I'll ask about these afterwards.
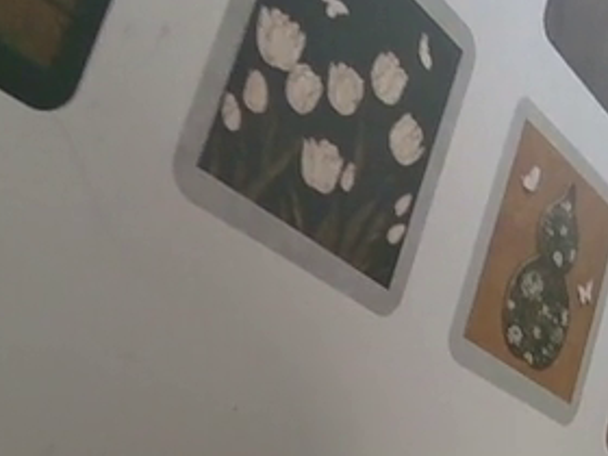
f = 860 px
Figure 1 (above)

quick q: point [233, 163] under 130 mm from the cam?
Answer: yes
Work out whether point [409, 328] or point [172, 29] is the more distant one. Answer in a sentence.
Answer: Of the two, point [409, 328] and point [172, 29], the farther is point [409, 328].
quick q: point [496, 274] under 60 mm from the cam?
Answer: no
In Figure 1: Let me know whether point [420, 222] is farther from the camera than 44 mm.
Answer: yes
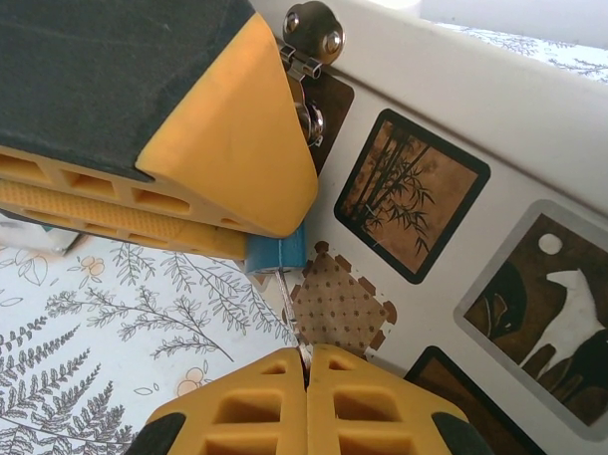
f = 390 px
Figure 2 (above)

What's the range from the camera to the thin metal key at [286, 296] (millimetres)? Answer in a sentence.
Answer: The distance between the lens and the thin metal key at [286, 296] is 108 mm.
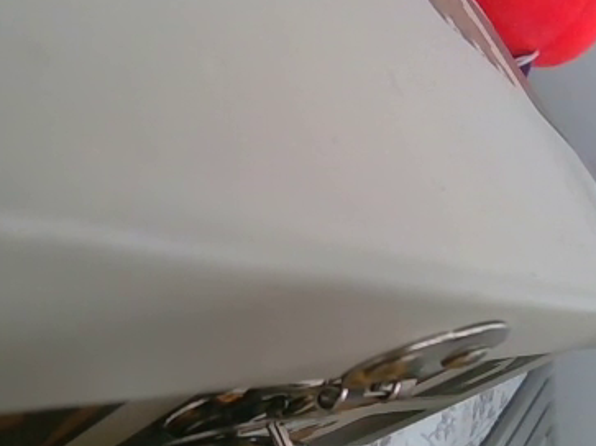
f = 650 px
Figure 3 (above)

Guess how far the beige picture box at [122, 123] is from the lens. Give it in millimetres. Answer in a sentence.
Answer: Looking through the camera, the beige picture box at [122, 123] is about 44 mm away.
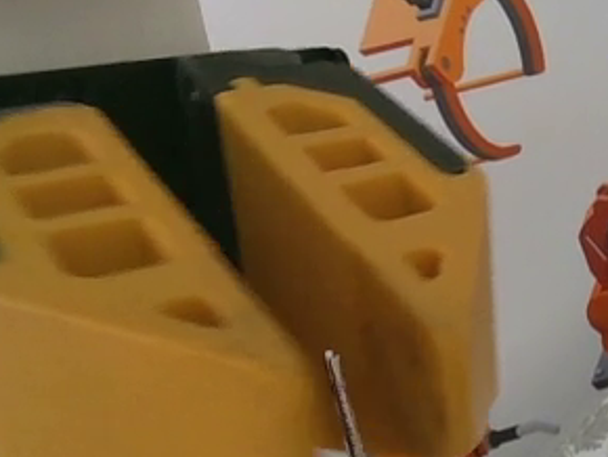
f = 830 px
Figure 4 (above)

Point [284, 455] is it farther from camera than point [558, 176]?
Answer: no
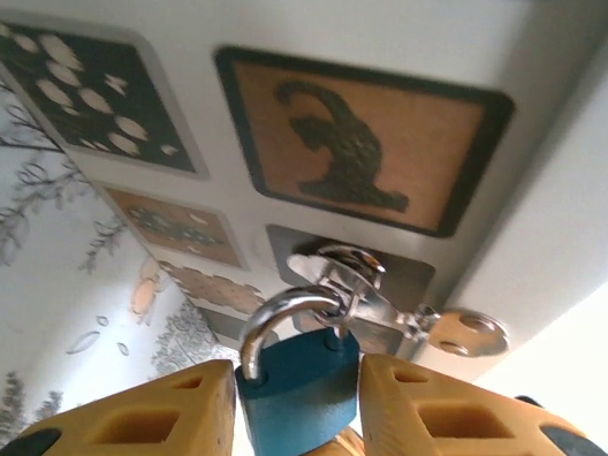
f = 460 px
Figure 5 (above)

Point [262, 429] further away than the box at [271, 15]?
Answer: yes
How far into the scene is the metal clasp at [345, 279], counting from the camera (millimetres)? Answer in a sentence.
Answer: The camera is separated from the metal clasp at [345, 279] by 81 mm.
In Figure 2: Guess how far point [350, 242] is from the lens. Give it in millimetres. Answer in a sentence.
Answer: Relative to the camera, point [350, 242] sits at a depth of 90 mm.
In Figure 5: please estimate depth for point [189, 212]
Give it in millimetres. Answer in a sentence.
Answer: Along the camera's viewing axis, point [189, 212] is 81 mm out.
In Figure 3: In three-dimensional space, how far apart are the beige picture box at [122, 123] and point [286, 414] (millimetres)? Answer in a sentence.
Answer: Point [286, 414] lies at a distance from the beige picture box at [122, 123] of about 47 mm.
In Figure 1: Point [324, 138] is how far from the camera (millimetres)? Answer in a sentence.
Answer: The camera's distance to point [324, 138] comes out to 95 mm.
